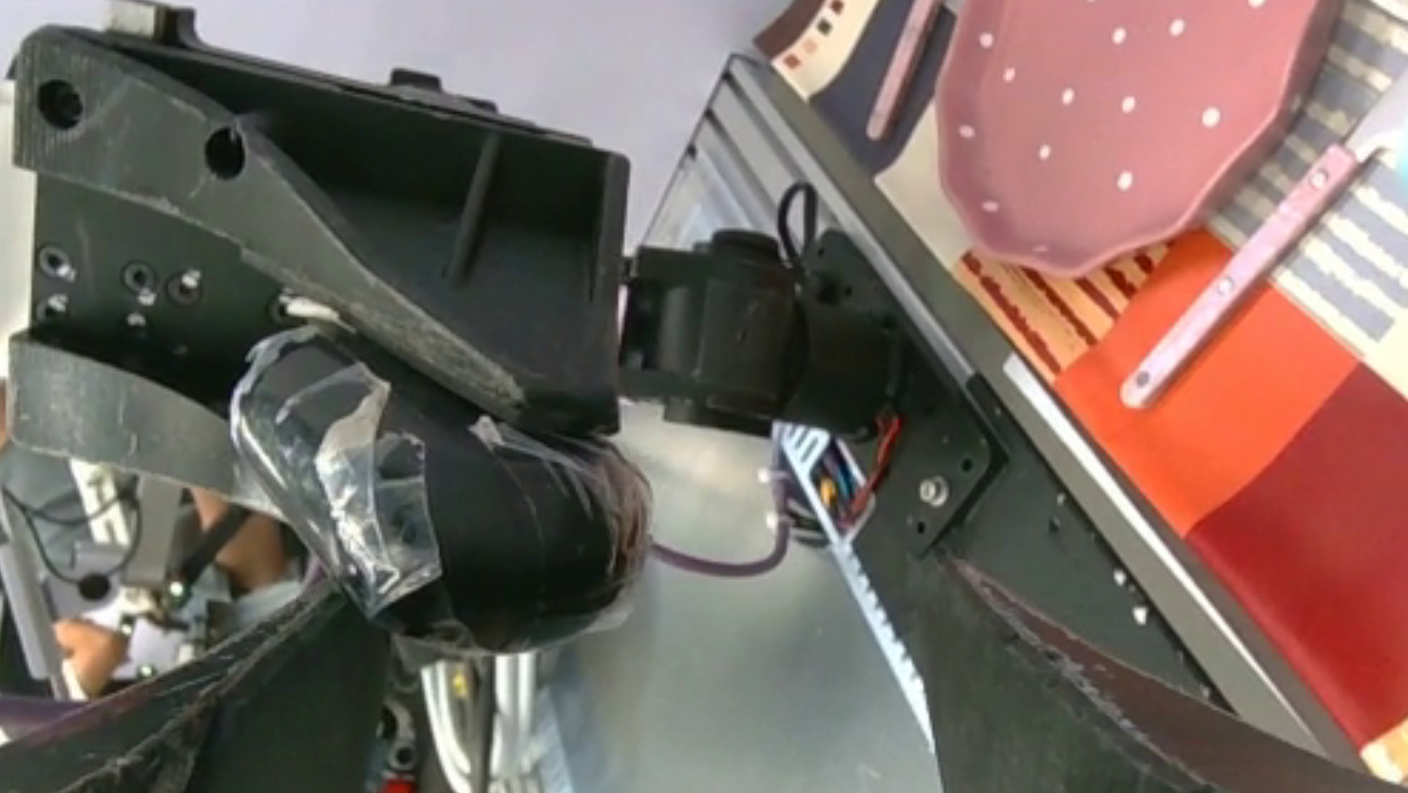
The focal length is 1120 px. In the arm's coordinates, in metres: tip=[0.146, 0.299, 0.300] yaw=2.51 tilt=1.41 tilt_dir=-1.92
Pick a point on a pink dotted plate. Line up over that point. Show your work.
Pink dotted plate: at (1144, 27)
Going straight down, the gripper lands at: (655, 580)
Offset right in the picture ≈ -0.087 m (measured in the arm's xy plane; from this camera angle, the point appears right of the landing spot)
Offset up in the picture ≈ 0.277 m
Picture right, in the arm's axes = (cos(yaw), sin(yaw)) = (cos(2.51), sin(2.51)) = (-0.807, 0.590)
Picture up, in the arm's axes = (-sin(yaw), cos(yaw)) = (-0.590, -0.807)
Move = offset right * picture right + offset up * picture up = -0.087 * (-0.807, 0.590) + 0.277 * (-0.590, -0.807) = (-0.093, -0.275) m
Target = tip + move = (0.146, 0.299) + (-0.093, -0.275) = (0.053, 0.024) m
Distance to move = sqrt((-0.093)^2 + (-0.275)^2) = 0.290 m
Lined up before the move (within 0.02 m)? 0.290 >= 0.02, so no
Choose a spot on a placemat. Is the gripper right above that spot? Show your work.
Placemat: at (1372, 460)
Going straight down, the gripper lands at: (655, 580)
Offset right in the picture ≈ -0.045 m (measured in the arm's xy plane; from this camera angle, the point appears right of the landing spot)
Offset up in the picture ≈ 0.082 m
Picture right, in the arm's axes = (cos(yaw), sin(yaw)) = (cos(2.51), sin(2.51)) = (-0.807, 0.590)
Picture up, in the arm's axes = (-sin(yaw), cos(yaw)) = (-0.590, -0.807)
Move = offset right * picture right + offset up * picture up = -0.045 * (-0.807, 0.590) + 0.082 * (-0.590, -0.807) = (-0.012, -0.093) m
Target = tip + move = (0.146, 0.299) + (-0.012, -0.093) = (0.134, 0.206) m
Distance to move = sqrt((-0.012)^2 + (-0.093)^2) = 0.094 m
Lined up (within 0.02 m)? 0.094 >= 0.02, so no
